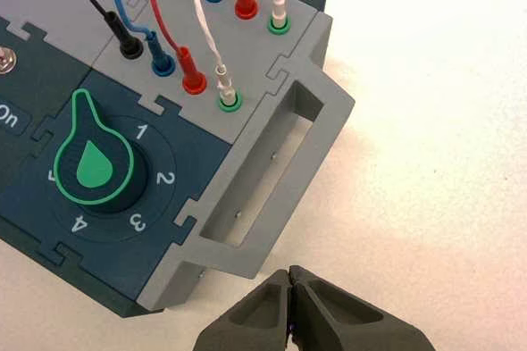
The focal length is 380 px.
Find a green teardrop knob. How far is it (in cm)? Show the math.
Pixel: (98, 162)
Endpoints: (57, 187), (120, 133)
Span in pixels = √((120 - 57)² + (187 - 133)²) = 83 px
Physical span ≈ 4.1 cm
Depth = focal length × physical span / span in pixels = 380 × 4.1 / 83 = 18.8 cm
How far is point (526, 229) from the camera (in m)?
0.286
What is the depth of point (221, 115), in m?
0.216
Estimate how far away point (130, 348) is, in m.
0.278
